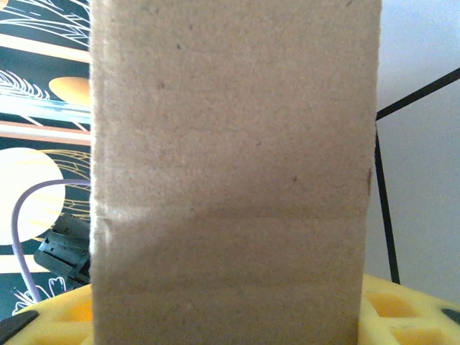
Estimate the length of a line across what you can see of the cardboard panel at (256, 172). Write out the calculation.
True size ≈ 5.3 cm
Edges: (91, 172), (371, 172)
Size in pixels = 371 − 91 = 280 px
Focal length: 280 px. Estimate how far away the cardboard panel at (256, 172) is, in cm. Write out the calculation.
Depth = focal length × true size / size in pixels = 280 × 5.3 / 280 = 5.3 cm
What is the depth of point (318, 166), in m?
0.054
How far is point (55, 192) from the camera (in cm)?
77.1
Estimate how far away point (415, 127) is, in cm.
11.3
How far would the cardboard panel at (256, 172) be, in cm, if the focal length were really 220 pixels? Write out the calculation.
Depth = focal length × true size / size in pixels = 220 × 5.3 / 280 = 4.2 cm
